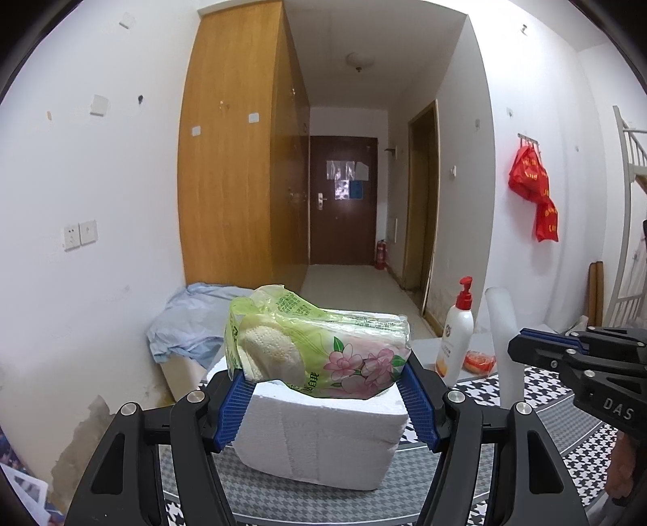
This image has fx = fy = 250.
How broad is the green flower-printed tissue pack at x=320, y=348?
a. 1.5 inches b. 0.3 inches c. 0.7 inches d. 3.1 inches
a
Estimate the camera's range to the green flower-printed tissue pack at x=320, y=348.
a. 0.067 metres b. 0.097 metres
b
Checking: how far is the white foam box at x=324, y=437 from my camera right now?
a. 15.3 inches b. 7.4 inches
b
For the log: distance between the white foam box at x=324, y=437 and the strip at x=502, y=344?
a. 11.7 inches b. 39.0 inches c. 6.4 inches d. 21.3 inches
c
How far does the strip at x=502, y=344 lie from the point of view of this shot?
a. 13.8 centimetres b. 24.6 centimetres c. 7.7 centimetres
a
